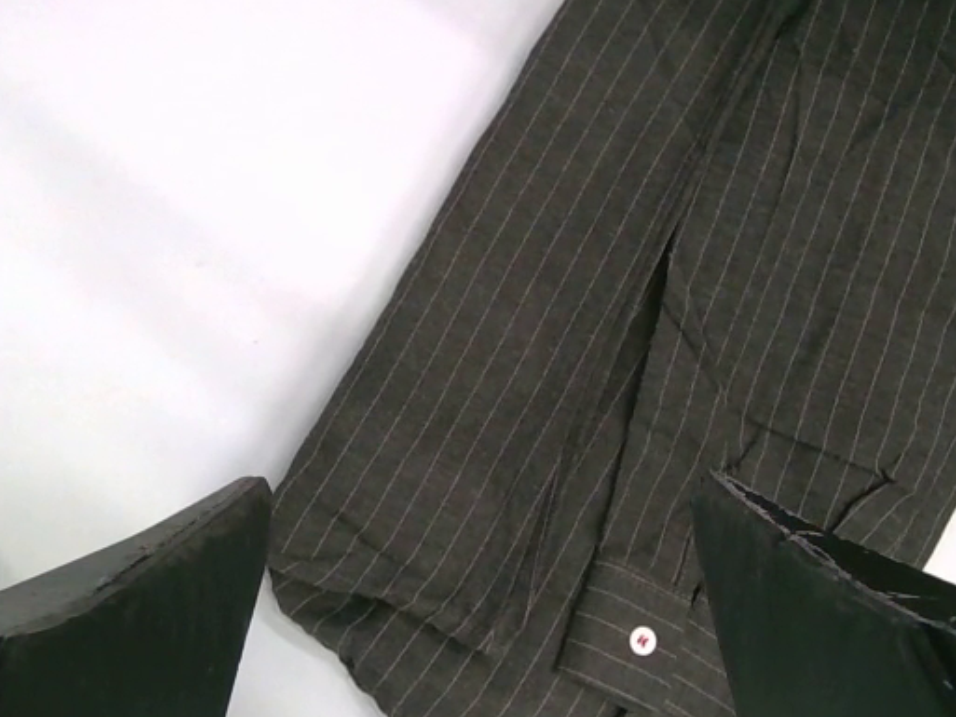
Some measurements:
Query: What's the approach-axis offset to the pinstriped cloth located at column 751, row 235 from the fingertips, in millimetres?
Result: 175
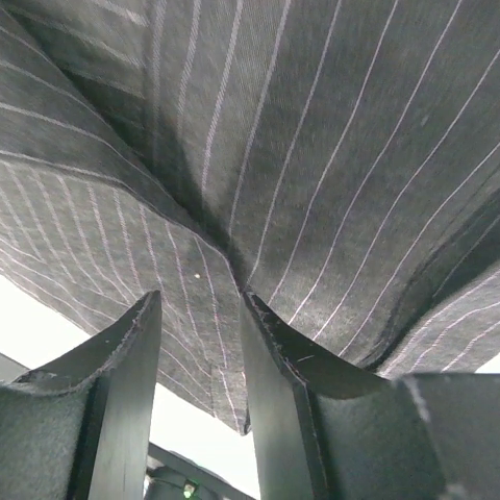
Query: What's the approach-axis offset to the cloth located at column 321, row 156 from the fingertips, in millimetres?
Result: 11
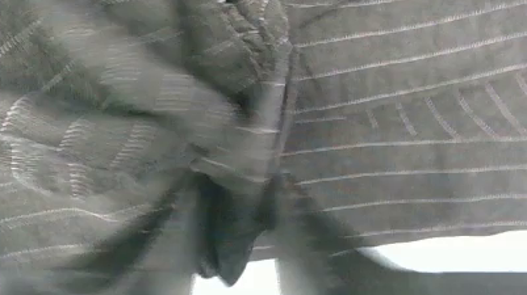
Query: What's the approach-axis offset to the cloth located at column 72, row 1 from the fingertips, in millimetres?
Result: 25
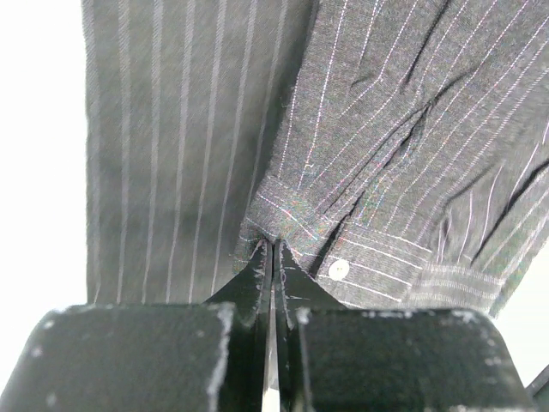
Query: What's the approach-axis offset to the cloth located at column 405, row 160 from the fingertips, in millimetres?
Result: 34
